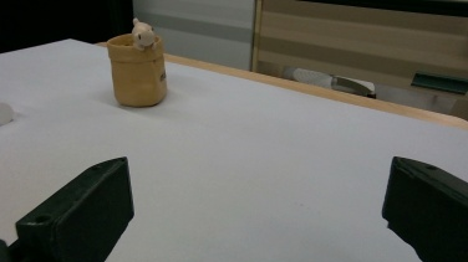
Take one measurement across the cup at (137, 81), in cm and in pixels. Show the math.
True span ≈ 7.3 cm
Opposite edges: (135, 47), (140, 106)
Span in the image = √((140 - 135)² + (106 - 47)²) = 59 px
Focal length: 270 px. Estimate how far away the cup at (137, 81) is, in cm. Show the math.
Depth = focal length · true span / span in the image = 270 · 7.3 / 59 = 33.4 cm
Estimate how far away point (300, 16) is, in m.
1.313
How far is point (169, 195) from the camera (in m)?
0.229
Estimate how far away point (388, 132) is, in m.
0.333
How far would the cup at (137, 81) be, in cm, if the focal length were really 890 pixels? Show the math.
Depth = focal length · true span / span in the image = 890 · 7.3 / 59 = 110.1 cm
